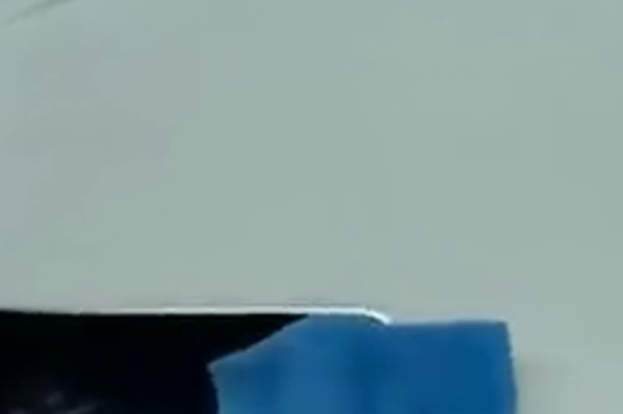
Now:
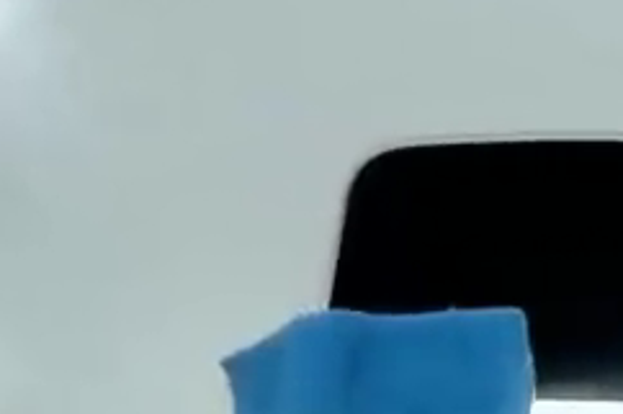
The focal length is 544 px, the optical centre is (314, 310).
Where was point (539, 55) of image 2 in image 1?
[58, 227]
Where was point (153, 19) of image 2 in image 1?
out of view
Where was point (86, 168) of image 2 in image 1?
out of view
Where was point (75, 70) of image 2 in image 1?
out of view
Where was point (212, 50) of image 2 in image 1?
out of view
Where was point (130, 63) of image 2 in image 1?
out of view
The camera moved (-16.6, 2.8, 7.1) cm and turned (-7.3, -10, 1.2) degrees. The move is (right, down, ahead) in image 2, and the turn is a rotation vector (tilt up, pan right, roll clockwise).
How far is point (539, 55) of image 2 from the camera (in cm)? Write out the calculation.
Same point in image 1: (58, 227)
Lens distortion: too large to triangulate
Estimated depth ≈ 17.7 cm
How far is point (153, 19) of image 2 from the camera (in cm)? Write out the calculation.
Same point in image 1: out of view, so can't triangulate
Estimated depth ≈ 31.2 cm
